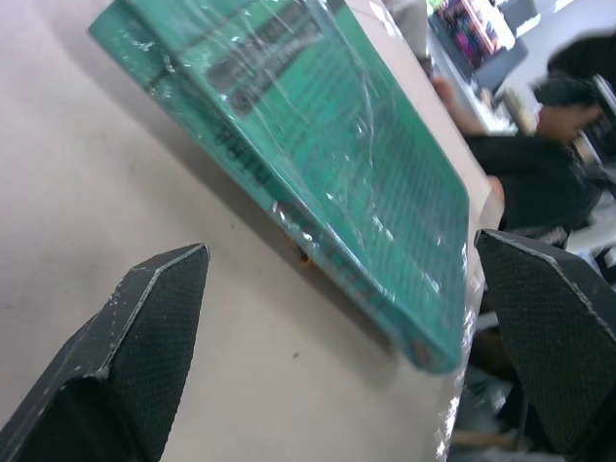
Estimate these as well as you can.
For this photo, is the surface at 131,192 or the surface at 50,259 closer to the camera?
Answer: The surface at 50,259
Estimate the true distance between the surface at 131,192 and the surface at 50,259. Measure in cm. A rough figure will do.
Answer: ~4 cm
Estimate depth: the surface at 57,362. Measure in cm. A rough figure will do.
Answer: ~6 cm
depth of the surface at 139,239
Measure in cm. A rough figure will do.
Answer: ~13 cm
